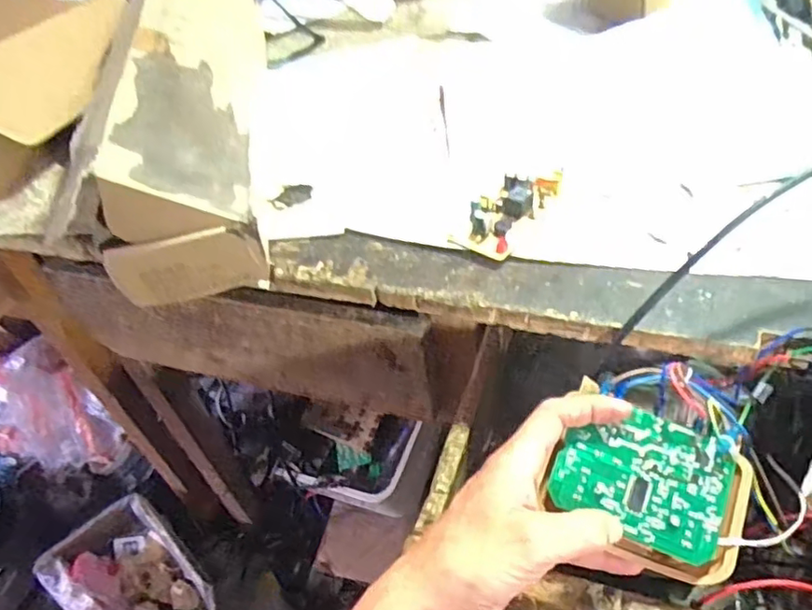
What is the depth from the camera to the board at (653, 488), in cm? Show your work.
Edges: (551, 468), (729, 533)
Real size across the line of sight: about 11.1 cm
Size in the image = sqrt((729 - 551)^2 + (533 - 468)^2) = 189 px
Focal length: about 610 px
Depth = focal length * real size / size in the image = 610 * 11.1 / 189 = 35.8 cm
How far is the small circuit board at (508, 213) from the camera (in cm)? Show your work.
Edges: (555, 171), (484, 258)
Real size across the line of sight: about 8.3 cm
Size in the image = sqrt((555 - 484)^2 + (258 - 171)^2) = 112 px
Depth = focal length * real size / size in the image = 610 * 8.3 / 112 = 45.2 cm
